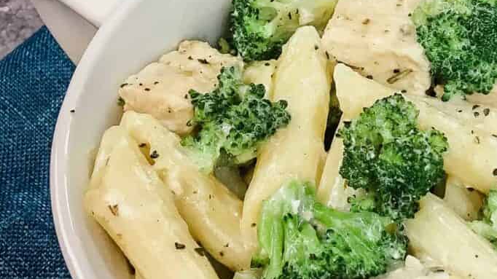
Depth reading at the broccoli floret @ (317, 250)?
237 mm.

